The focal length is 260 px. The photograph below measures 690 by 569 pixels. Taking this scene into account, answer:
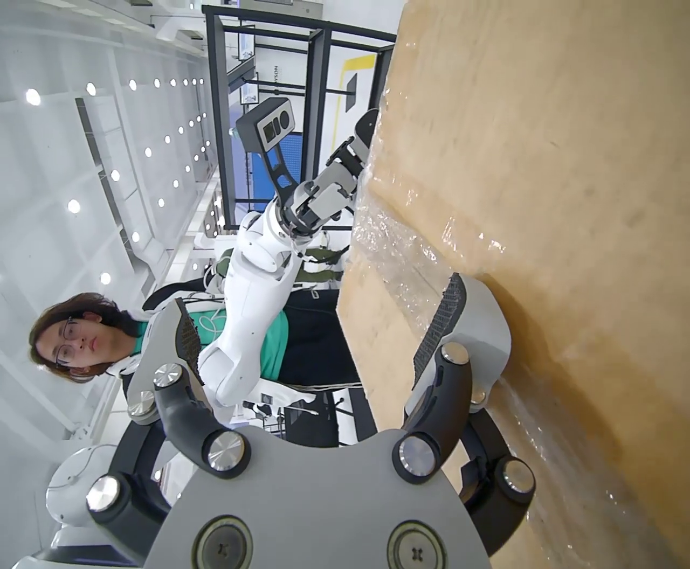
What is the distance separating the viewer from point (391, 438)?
0.061 m

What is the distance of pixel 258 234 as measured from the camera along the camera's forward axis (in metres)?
0.380

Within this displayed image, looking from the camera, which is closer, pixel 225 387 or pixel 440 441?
pixel 440 441

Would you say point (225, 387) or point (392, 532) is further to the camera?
point (225, 387)

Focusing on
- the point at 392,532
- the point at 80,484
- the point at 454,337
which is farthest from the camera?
the point at 80,484

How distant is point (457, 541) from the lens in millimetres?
46

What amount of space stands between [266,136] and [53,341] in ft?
2.927

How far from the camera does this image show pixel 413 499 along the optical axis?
5.2cm

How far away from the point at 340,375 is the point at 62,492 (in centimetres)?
66.3

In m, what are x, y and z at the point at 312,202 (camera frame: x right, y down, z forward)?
(-0.020, -0.079, 0.278)

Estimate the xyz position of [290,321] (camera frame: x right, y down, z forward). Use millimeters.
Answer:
(-136, 148, 869)

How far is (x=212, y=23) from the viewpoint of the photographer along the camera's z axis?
80.5 centimetres

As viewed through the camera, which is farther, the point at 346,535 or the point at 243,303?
the point at 243,303

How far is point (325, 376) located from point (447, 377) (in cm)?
83.7

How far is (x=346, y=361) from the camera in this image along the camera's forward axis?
2.822ft

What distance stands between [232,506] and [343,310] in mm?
196

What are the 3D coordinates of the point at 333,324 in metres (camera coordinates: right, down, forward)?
(0.009, 0.164, 0.891)

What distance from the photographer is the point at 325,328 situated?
882 millimetres

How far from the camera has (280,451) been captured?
0.060 meters

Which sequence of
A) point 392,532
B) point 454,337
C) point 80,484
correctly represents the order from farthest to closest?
point 80,484 → point 454,337 → point 392,532

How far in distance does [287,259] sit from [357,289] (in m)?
0.206

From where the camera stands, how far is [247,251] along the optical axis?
1.333 feet

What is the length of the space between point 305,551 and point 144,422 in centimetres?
5.9
